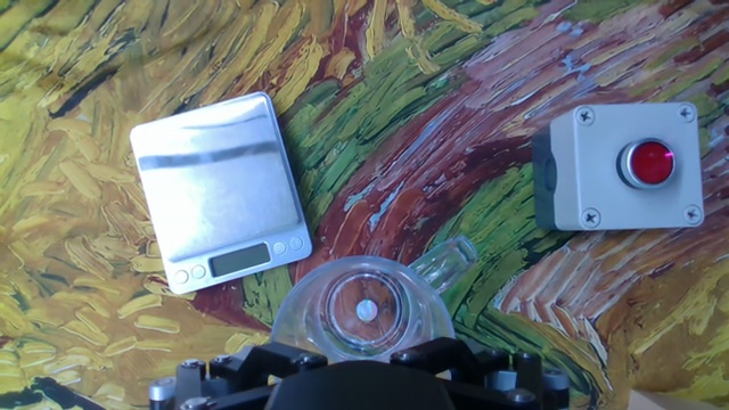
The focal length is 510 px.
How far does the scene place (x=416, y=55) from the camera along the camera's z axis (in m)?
0.389

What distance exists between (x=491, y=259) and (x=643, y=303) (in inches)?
4.51

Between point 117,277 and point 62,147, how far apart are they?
10.5 cm

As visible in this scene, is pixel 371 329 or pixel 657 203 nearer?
pixel 657 203

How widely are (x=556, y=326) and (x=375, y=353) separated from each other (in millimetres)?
134

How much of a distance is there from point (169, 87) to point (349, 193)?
6.16 inches

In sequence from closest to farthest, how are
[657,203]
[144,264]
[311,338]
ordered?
1. [657,203]
2. [311,338]
3. [144,264]

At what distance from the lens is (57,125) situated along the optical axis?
1.262 ft

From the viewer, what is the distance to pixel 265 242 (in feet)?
1.211

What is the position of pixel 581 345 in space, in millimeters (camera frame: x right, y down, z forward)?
(156, 106, 377)

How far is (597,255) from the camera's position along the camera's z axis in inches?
14.98

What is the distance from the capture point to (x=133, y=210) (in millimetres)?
382

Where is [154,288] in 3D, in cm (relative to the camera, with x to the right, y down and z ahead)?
(-15.7, 6.5, 37.9)

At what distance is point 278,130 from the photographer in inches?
14.68

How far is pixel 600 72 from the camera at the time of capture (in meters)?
0.389

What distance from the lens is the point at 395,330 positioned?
14.84 inches

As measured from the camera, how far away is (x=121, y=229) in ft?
1.251

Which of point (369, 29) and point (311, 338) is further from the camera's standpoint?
point (369, 29)

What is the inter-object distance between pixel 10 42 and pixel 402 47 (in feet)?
0.965

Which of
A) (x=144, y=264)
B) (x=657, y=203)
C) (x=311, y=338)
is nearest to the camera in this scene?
(x=657, y=203)

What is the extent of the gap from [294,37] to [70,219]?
214 mm

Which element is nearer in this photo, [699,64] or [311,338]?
[311,338]

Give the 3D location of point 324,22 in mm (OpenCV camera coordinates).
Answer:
(-33, -135, 390)
